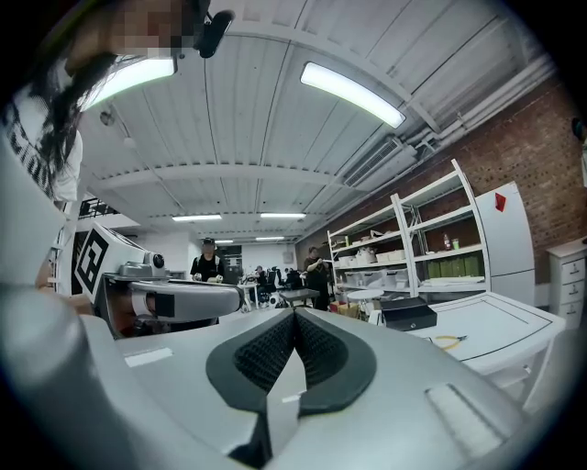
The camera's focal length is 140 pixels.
depth to the spot at pixel 196,192: 2.67 metres
depth order the box at 410,315 vs the spot at pixel 288,117 - farther: the spot at pixel 288,117
range to the spot at pixel 200,210: 3.51 metres
